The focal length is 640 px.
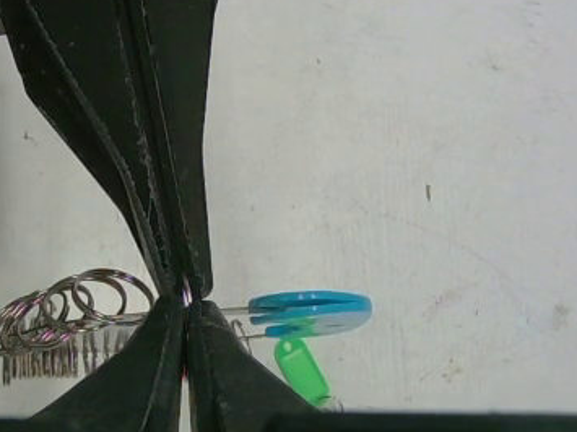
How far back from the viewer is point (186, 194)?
152mm

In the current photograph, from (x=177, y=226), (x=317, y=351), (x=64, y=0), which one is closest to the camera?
(x=64, y=0)

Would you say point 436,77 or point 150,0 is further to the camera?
point 436,77

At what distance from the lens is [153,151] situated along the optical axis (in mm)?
144

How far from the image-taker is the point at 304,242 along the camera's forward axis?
0.439 m

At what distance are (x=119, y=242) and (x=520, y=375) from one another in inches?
11.46

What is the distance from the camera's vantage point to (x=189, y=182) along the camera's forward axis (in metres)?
0.151

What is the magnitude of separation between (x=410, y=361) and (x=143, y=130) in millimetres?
341

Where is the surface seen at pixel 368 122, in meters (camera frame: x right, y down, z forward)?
(0.056, -0.068, 0.479)

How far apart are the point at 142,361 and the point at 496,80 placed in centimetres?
48.1

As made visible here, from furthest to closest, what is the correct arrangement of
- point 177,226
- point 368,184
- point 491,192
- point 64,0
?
point 491,192, point 368,184, point 177,226, point 64,0

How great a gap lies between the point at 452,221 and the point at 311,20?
0.181m

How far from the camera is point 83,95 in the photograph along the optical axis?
5.21 inches

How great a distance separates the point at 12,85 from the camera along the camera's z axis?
1.318 feet

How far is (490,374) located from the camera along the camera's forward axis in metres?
0.458

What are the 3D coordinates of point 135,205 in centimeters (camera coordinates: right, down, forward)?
(-3.6, -0.3, 15.0)

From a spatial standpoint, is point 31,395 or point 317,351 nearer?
point 31,395

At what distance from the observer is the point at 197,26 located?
0.449 feet

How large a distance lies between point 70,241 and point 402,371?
0.768 ft

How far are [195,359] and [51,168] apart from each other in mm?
321

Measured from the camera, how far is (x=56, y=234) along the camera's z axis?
0.387m

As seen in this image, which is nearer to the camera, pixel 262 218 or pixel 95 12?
pixel 95 12

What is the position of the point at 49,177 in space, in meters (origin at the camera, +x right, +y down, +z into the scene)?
(-0.153, -0.025, 0.395)
